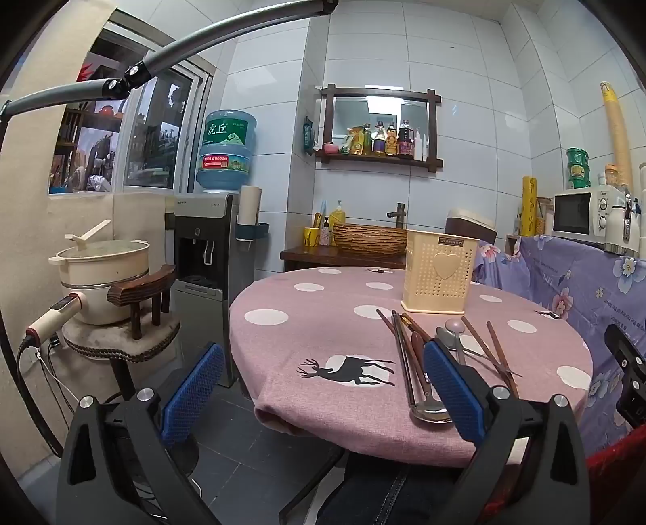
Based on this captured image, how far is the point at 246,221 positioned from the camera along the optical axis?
3.274 ft

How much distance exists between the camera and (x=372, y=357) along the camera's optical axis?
11.45 inches

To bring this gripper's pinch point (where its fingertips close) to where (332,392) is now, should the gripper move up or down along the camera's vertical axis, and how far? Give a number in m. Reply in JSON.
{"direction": "down", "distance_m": 0.082}

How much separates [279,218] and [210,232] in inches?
14.04

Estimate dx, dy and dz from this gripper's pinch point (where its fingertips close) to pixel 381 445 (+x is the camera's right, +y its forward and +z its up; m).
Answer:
(0.047, 0.031, -0.108)

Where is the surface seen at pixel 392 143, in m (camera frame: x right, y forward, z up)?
(0.405, 1.283, 0.751)

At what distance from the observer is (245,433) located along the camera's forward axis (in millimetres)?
833

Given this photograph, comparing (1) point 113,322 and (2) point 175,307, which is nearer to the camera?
(1) point 113,322

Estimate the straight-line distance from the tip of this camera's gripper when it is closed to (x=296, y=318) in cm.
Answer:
27.2

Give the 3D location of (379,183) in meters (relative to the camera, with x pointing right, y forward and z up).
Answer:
(0.343, 1.431, 0.537)

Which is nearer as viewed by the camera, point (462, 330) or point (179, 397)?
point (179, 397)

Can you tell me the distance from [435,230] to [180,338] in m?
1.602

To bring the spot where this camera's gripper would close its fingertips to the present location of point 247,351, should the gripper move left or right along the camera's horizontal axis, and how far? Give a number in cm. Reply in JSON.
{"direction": "left", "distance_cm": 9.2}

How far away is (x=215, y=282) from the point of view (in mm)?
1033

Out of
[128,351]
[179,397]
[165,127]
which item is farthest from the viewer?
[165,127]

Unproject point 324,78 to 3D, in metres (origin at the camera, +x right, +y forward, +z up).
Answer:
(0.006, 1.356, 1.348)

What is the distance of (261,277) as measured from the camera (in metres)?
1.276

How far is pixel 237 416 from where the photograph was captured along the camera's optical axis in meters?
0.921

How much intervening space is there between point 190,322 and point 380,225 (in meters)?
1.210

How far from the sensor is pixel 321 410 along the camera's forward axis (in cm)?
19.4

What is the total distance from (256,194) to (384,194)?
81.5 centimetres

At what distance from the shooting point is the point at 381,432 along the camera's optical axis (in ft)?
0.548

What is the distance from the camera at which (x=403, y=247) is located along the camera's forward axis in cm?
116.3

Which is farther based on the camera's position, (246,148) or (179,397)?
(246,148)

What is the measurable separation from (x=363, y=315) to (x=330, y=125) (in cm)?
141.0

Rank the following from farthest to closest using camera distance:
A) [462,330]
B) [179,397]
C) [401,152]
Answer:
1. [401,152]
2. [462,330]
3. [179,397]

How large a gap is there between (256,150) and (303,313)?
1.063 meters
